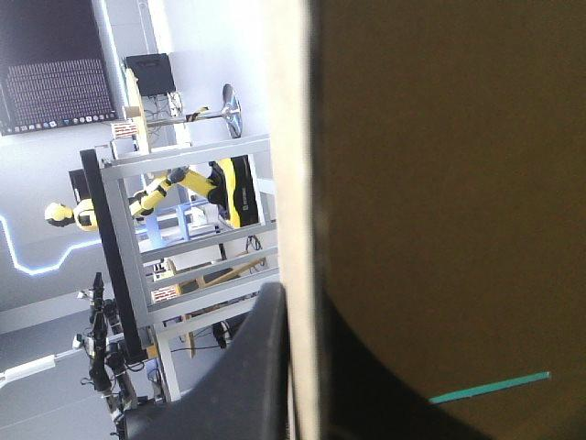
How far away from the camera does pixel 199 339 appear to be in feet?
10.840

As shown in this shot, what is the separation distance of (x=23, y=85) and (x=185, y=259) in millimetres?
3125

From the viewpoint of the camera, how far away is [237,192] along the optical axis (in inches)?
139.63

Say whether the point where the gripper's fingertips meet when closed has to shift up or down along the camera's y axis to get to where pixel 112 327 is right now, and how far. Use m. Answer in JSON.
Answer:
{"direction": "down", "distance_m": 0.535}

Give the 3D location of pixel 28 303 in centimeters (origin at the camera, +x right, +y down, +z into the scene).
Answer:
(-310.2, 126.7, 544.5)

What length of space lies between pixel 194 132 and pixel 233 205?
6.216 ft

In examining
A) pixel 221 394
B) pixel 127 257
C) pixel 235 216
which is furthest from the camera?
pixel 235 216

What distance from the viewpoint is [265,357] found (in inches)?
3.20

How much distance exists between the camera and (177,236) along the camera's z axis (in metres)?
4.866

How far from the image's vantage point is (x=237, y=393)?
0.231 feet

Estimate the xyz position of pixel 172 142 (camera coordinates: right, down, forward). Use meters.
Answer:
(-1.387, -0.651, 5.373)

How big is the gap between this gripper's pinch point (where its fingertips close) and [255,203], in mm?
3500

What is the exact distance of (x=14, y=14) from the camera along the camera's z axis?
5237 mm

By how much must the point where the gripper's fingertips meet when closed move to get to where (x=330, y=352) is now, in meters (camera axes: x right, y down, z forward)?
(0.006, -0.003, -0.038)

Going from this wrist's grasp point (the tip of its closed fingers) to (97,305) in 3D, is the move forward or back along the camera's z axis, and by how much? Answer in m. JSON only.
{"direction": "forward", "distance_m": 2.089}

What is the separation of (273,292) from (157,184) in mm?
3641

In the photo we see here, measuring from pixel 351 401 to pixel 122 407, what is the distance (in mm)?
2205

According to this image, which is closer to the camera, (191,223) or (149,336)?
(149,336)

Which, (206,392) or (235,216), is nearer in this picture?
(206,392)

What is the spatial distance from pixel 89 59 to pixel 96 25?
42.1cm

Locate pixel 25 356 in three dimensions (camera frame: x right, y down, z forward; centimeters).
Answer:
(-281.4, 169.0, 487.1)

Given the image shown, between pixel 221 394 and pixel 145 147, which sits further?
pixel 145 147

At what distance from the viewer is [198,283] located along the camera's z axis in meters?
3.279

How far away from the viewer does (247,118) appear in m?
3.746

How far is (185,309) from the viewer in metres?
1.898

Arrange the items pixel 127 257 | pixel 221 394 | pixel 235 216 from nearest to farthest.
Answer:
pixel 221 394
pixel 127 257
pixel 235 216

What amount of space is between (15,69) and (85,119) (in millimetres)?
904
